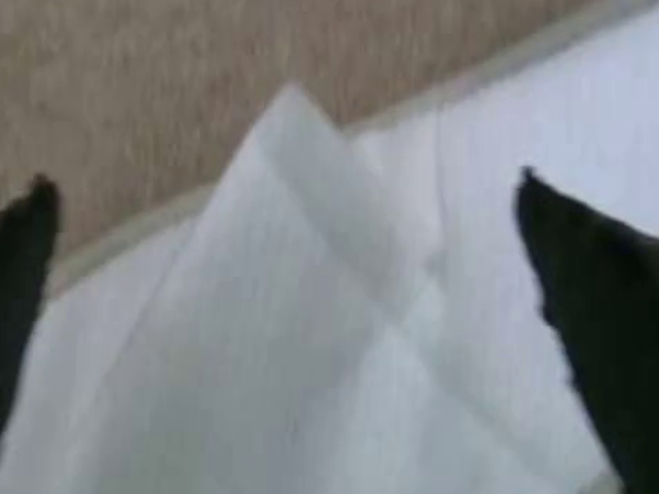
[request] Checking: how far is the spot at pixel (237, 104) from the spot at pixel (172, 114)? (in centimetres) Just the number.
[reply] 2.0
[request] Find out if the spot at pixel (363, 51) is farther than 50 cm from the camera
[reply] No
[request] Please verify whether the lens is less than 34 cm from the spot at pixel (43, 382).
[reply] Yes
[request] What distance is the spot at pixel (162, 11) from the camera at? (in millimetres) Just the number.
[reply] 214
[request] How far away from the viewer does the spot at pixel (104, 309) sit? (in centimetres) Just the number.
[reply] 16.4
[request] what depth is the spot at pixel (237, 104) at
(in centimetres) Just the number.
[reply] 20.7
